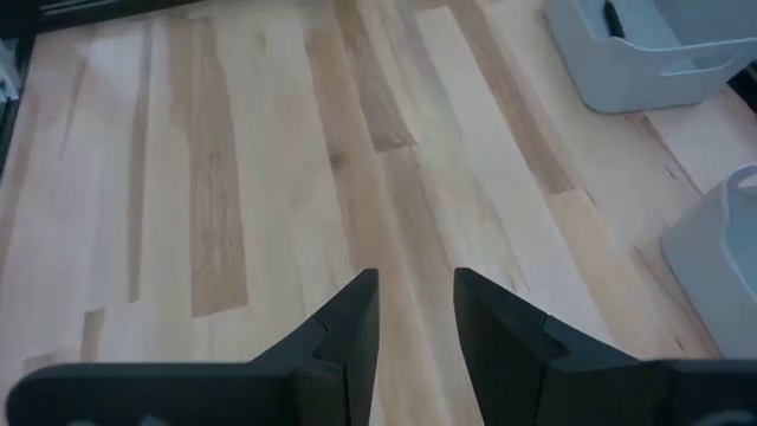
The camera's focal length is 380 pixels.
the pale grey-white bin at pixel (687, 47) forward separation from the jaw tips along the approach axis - 22.6 centimetres
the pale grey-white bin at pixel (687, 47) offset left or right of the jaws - right 22.7 centimetres
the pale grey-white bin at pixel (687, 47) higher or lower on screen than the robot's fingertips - higher
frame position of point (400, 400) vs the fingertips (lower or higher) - lower
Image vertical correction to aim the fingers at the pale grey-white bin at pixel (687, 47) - up
